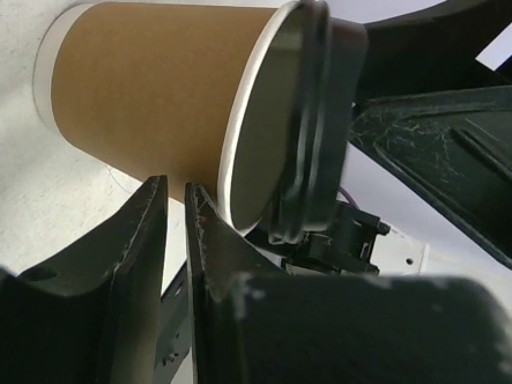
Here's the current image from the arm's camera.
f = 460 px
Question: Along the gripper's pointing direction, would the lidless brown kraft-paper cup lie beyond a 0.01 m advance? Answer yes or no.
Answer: yes

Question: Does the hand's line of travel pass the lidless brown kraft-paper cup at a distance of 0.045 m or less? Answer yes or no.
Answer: yes

